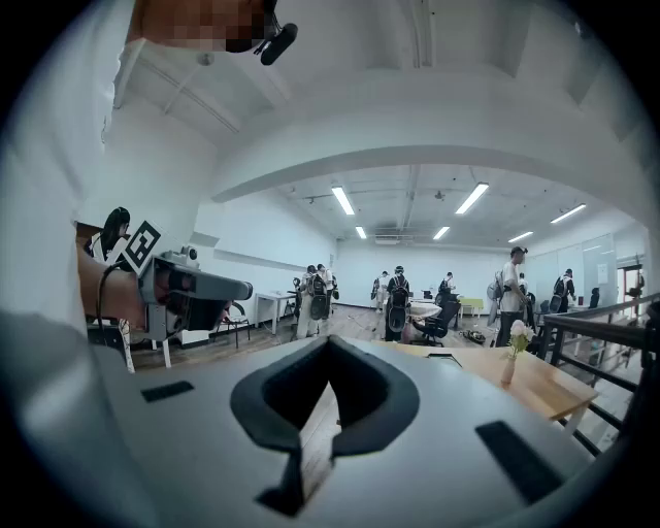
Between point (x=418, y=230) and point (x=339, y=132), the object deeper in the scene is point (x=418, y=230).
Between point (x=444, y=182) and point (x=188, y=210), the one more in the foreground is point (x=188, y=210).
From the lens, point (x=293, y=120) is about 131 centimeters away.
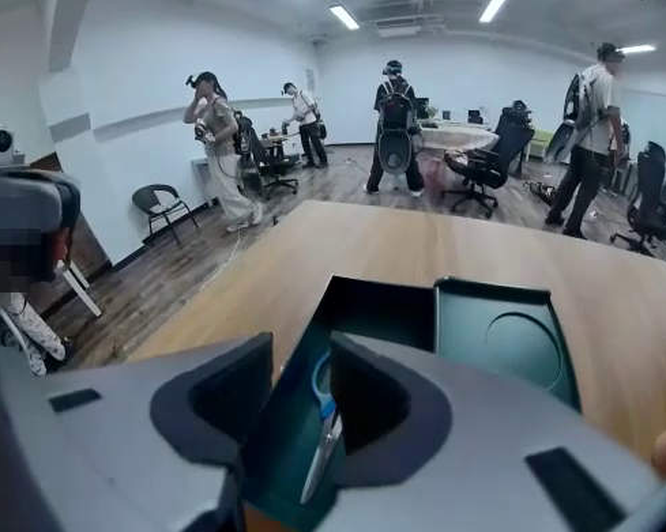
Between point (x=294, y=181) and point (x=469, y=208), the object deeper in the scene is point (x=294, y=181).
Between point (x=338, y=93) and point (x=305, y=381), the one more in the foreground is point (x=305, y=381).
From the lens, point (x=305, y=100) is about 276 centimeters away.
